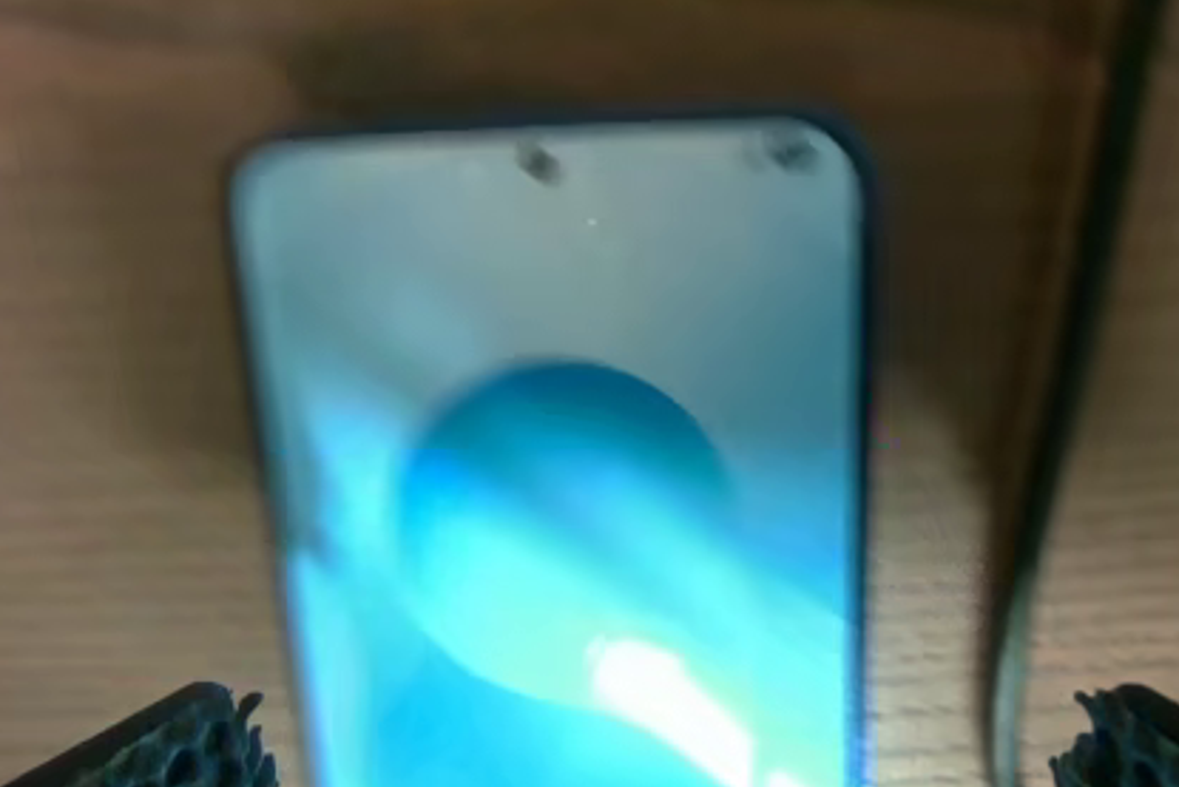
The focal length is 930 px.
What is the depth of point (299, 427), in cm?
11.4
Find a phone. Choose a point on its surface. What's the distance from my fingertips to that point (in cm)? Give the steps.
Where the fingertips would meet: pixel (648, 743), depth ≈ 9.5 cm
Phone: pixel (552, 299), depth ≈ 10.9 cm
Forward = object depth − fingertip depth = 10.9 − 9.5 = 1.4 cm
Right of the fingertips ≈ -1.1 cm
Down from the fingertips ≈ -4.7 cm
Distance = √(forward² + right² + down²) = √(1.4² + (-1.1)² + (-4.7)²) = 5.0 cm
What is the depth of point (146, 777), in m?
0.080
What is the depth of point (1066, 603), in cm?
12.4
